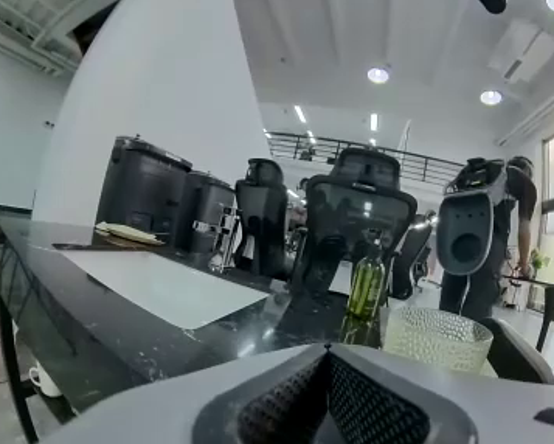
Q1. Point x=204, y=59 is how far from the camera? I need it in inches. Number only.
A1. 84.8

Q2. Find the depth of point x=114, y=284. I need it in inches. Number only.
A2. 13.6

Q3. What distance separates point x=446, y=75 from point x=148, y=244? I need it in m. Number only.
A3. 6.380

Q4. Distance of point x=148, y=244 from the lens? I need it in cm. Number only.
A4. 75.1

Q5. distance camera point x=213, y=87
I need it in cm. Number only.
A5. 240.4

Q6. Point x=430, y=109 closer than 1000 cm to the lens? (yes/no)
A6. yes

